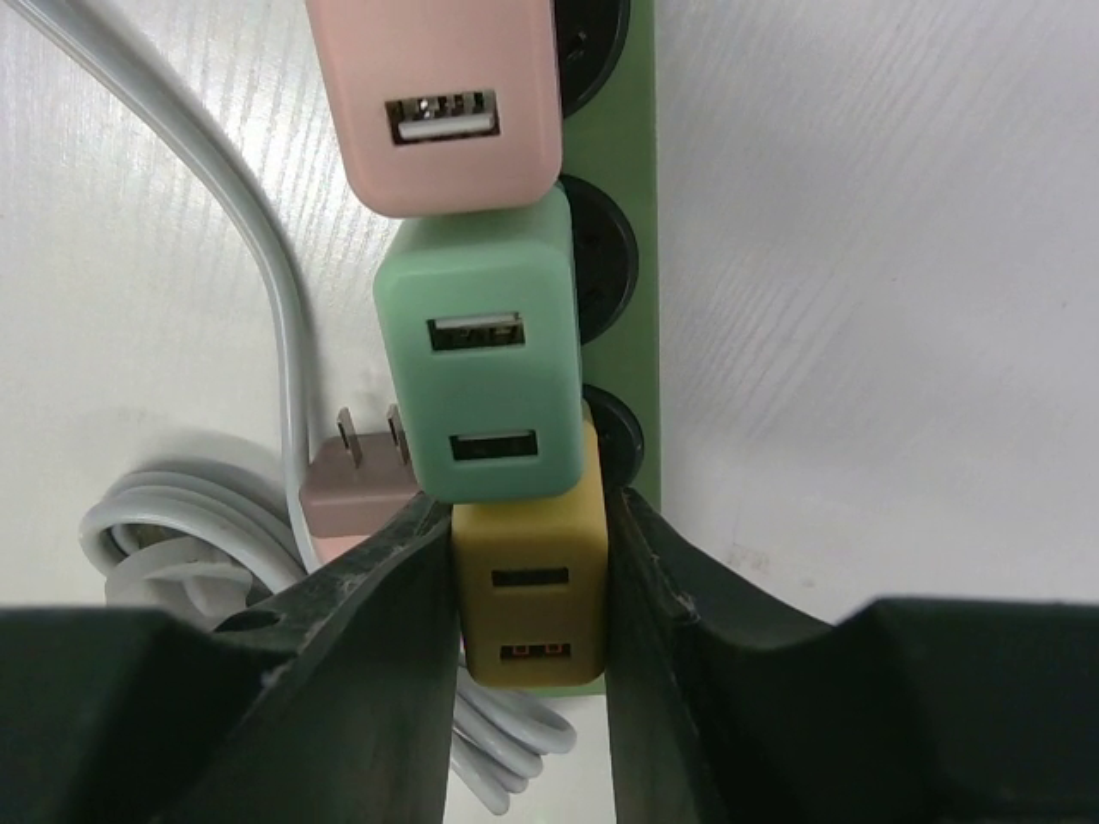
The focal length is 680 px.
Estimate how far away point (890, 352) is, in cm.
17.4
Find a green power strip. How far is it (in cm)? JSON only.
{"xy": [612, 133], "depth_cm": 12.1}
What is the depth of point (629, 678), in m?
0.091
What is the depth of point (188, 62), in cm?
13.9
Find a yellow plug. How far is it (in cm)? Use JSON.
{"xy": [528, 557], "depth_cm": 10.7}
